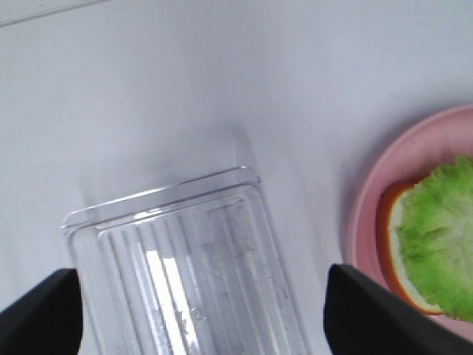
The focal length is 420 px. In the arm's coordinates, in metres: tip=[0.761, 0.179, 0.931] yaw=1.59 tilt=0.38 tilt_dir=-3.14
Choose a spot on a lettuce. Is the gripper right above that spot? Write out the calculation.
Lettuce: at (436, 230)
Going straight down, the gripper lands at: (194, 231)
Gap right in the image ≈ 0.166 m
Gap up in the image ≈ 0.007 m
Image right, in the arm's axes = (cos(yaw), sin(yaw)) = (cos(1.59), sin(1.59)) = (-0.019, 1.000)
Image up, in the arm's axes = (-sin(yaw), cos(yaw)) = (-1.000, -0.019)
Move = gap right × image right + gap up × image up = 0.166 × (-0.019, 1.000) + 0.007 × (-1.000, -0.019) = (-0.010, 0.166) m
New position = tip + move = (0.761, 0.179) + (-0.010, 0.166) = (0.751, 0.345) m
Distance to move = √((-0.010)² + 0.166²) = 0.166 m
Lined up (within 0.02 m)? 0.166 ≥ 0.02, so no
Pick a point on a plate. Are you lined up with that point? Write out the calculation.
Plate: at (442, 136)
Going straight down, the gripper lands at: (194, 231)
Gap right in the image ≈ 0.180 m
Gap up in the image ≈ 0.074 m
Image right, in the arm's axes = (cos(yaw), sin(yaw)) = (cos(1.59), sin(1.59)) = (-0.019, 1.000)
Image up, in the arm's axes = (-sin(yaw), cos(yaw)) = (-1.000, -0.019)
Move = gap right × image right + gap up × image up = 0.180 × (-0.019, 1.000) + 0.074 × (-1.000, -0.019) = (-0.077, 0.179) m
New position = tip + move = (0.761, 0.179) + (-0.077, 0.179) = (0.684, 0.358) m
Distance to move = √((-0.077)² + 0.179²) = 0.195 m
Lined up (within 0.02 m)? 0.195 ≥ 0.02, so no
